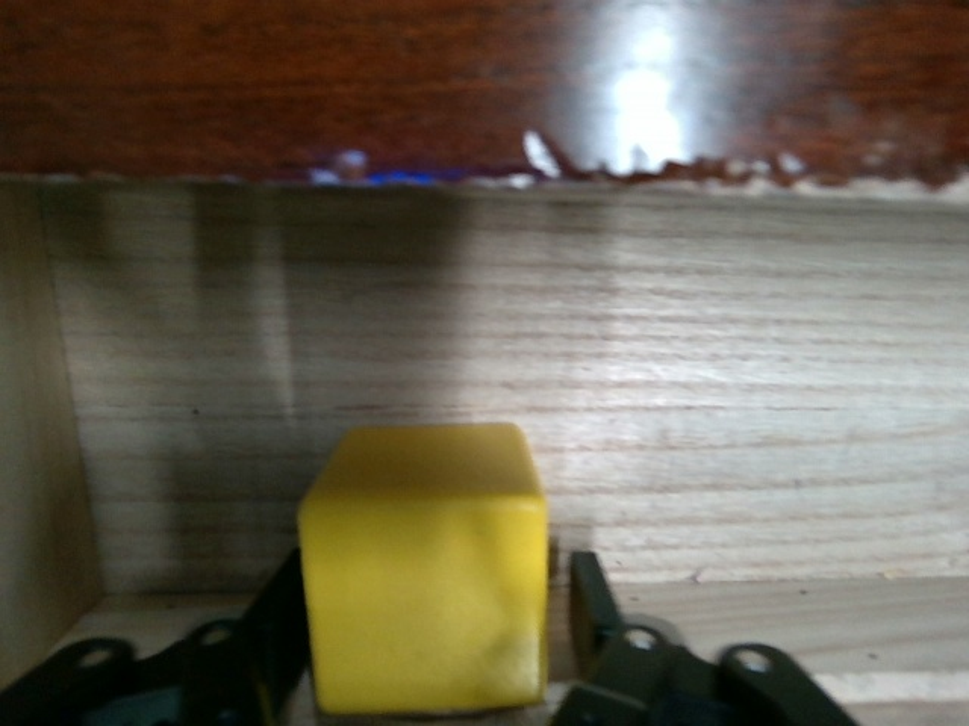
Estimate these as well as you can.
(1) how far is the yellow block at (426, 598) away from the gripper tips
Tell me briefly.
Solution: Roughly 47 mm.
